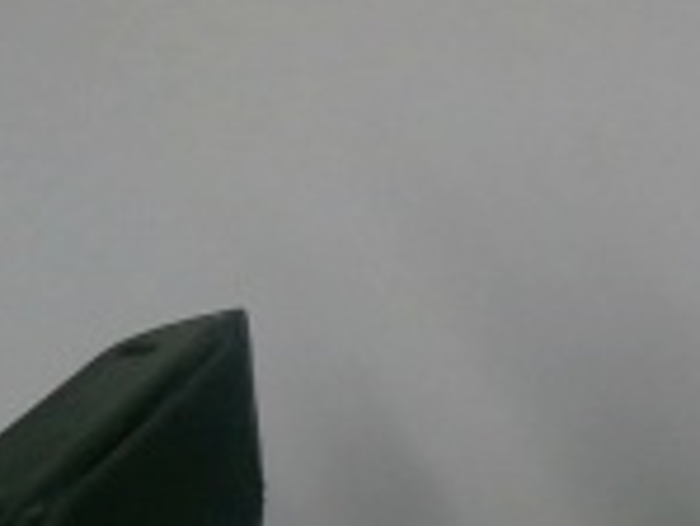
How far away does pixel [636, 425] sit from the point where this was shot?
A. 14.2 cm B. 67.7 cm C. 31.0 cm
A.
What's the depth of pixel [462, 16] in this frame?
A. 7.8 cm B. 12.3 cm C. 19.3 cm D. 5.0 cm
C.
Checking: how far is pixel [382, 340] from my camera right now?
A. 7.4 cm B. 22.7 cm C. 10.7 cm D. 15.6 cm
D.
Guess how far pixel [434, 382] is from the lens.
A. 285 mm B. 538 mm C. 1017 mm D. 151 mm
D.
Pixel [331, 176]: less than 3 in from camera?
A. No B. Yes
A.
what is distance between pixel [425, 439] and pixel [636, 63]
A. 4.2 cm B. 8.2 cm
B.
